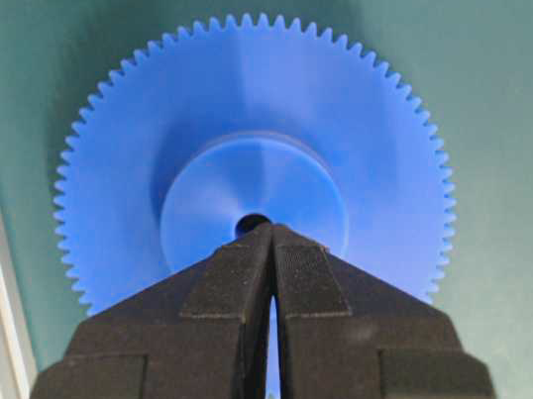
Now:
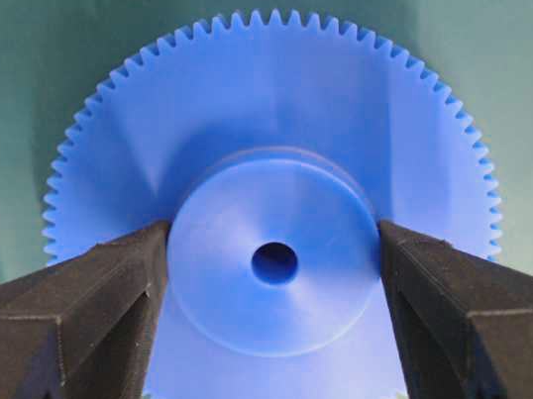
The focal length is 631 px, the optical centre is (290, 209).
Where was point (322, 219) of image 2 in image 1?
[292, 186]
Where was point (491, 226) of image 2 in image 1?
[446, 198]
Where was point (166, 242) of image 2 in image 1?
[157, 212]
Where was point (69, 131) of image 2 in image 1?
[76, 124]
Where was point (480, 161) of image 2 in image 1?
[430, 138]
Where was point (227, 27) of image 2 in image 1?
[206, 30]
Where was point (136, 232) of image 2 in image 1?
moved
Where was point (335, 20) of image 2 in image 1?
[297, 20]
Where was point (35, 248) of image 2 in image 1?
[47, 233]
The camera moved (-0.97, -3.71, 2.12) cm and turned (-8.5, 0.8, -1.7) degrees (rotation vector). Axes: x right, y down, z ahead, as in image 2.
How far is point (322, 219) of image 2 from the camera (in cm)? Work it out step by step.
In image 1: (292, 186)
Lens distortion: small
Without the rotation = (292, 186) rotated by (8.5, -0.8, 1.7) degrees = (285, 91)
Parallax in y = 91 − 219 = -128 px
Pixels from centre = 91 − 209 = -118 px
Depth = (focal length × move down − pixels from centre × move ahead) ÷ parallax = (631 × (-3.71) − (-118) × 2.12) ÷ (-128) = (-2341.01 − (-250.16)) ÷ (-128) = -2090.85 ÷ (-128) = 16.3 cm
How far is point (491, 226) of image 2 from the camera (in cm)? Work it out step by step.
In image 1: (446, 198)
Lens distortion: small
Without the rotation = (446, 198) rotated by (8.5, -0.8, 1.7) degrees = (440, 108)
Parallax in y = 108 − 226 = -118 px
Pixels from centre = 108 − 209 = -101 px
Depth = (focal length × move down − pixels from centre × move ahead) ÷ parallax = (631 × (-3.71) − (-101) × 2.12) ÷ (-118) = (-2341.01 − (-214.12)) ÷ (-118) = -2126.89 ÷ (-118) = 18.0 cm
